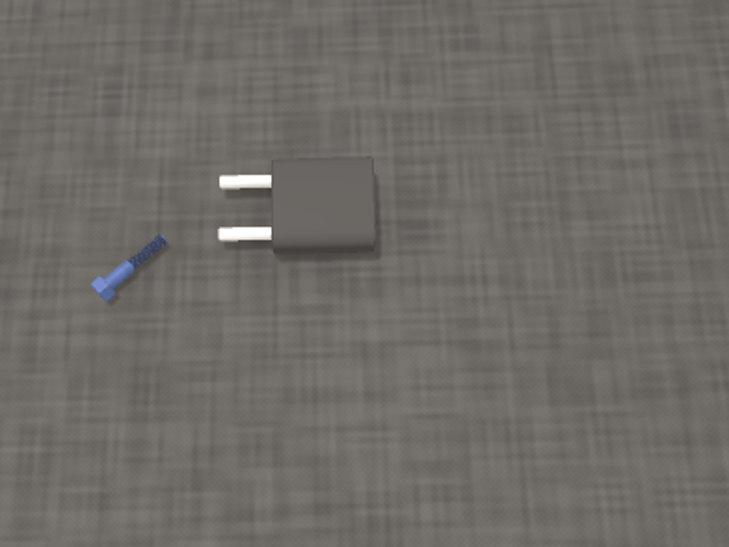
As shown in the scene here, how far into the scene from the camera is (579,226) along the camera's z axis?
9.64 inches

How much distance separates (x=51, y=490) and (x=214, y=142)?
0.433 feet

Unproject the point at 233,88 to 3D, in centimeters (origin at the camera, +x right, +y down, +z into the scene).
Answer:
(-4.8, -6.8, 25.5)

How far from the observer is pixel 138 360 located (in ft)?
0.731

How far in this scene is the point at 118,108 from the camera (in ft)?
0.822

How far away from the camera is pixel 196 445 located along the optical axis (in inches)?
8.48

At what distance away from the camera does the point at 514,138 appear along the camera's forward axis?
0.254 m

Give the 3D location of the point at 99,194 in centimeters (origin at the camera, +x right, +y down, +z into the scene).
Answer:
(-9.5, -2.8, 24.0)

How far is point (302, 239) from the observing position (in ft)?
0.737

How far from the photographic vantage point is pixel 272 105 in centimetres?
25.4

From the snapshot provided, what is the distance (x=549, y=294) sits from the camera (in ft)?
0.777
